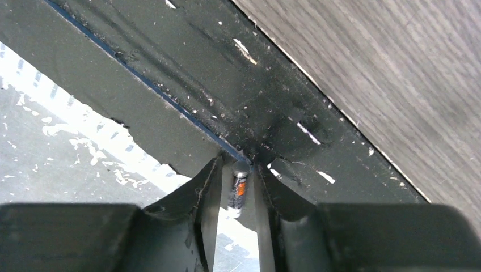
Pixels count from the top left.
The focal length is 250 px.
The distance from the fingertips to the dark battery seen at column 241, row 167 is 0.3 cm.
